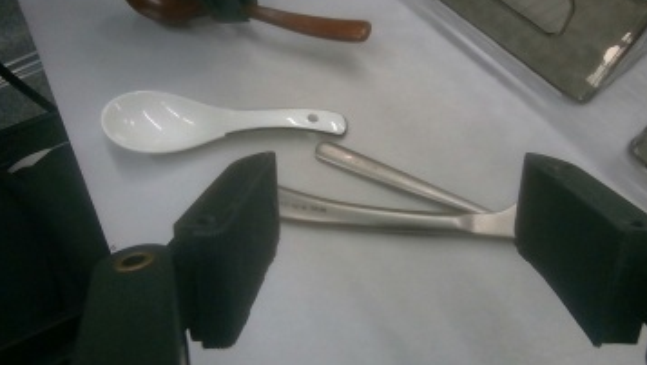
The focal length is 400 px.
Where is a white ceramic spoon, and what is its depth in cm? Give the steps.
Position in the image: (173, 122)
Edge pixels: (100, 122), (347, 122)
Apparent span = 347 - 100 = 247 px
Actual span ~ 13.5 cm
Distance = focal length * actual span / apparent span = 400 * 13.5 / 247 = 21.9 cm
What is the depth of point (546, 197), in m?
0.087
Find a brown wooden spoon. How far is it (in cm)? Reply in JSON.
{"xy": [309, 22], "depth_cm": 25.5}
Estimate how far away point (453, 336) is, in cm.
17.9
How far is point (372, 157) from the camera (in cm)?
22.8
